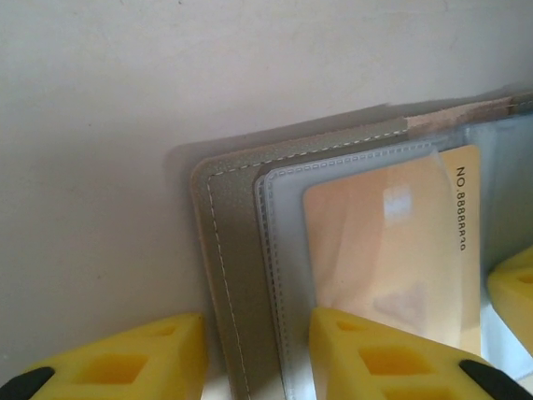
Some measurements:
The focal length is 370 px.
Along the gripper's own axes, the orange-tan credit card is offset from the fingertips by 34 millimetres right, 14 millimetres up and 15 millimetres forward.
